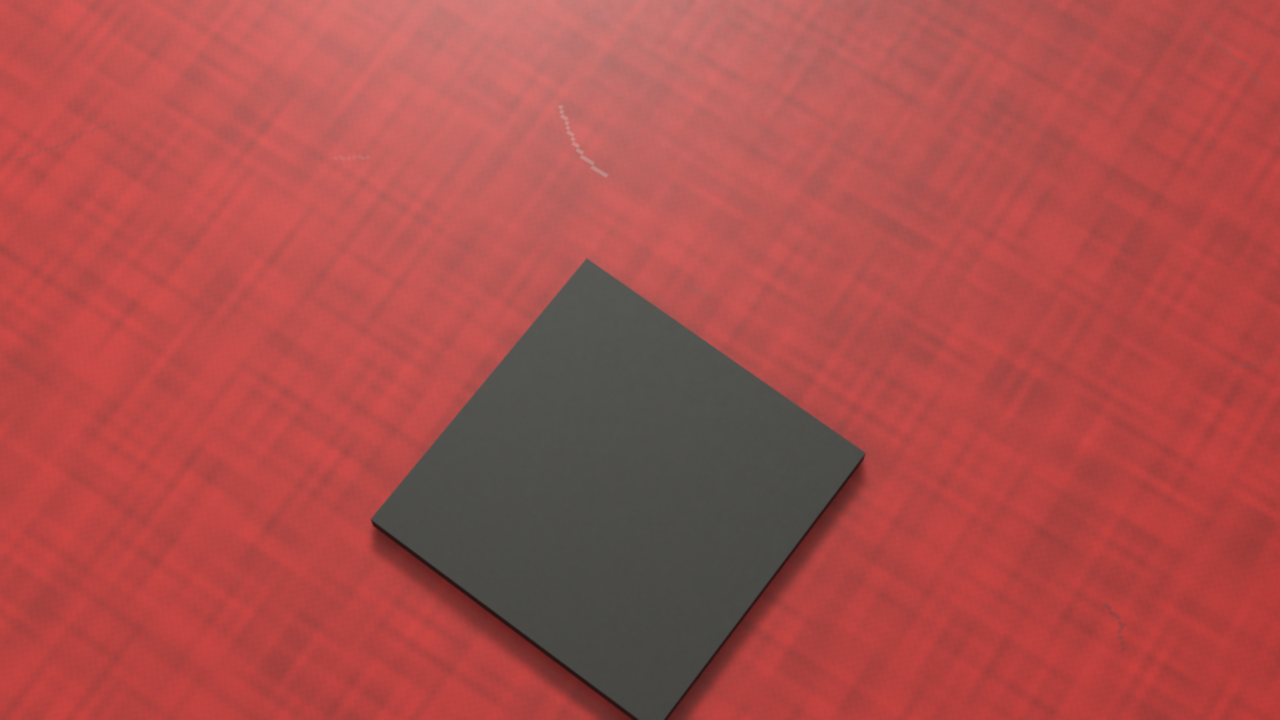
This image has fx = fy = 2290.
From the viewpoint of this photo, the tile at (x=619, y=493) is 36.8 centimeters away.
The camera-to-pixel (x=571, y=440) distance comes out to 37.1 centimeters.
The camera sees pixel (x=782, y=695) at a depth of 36.0 centimeters.
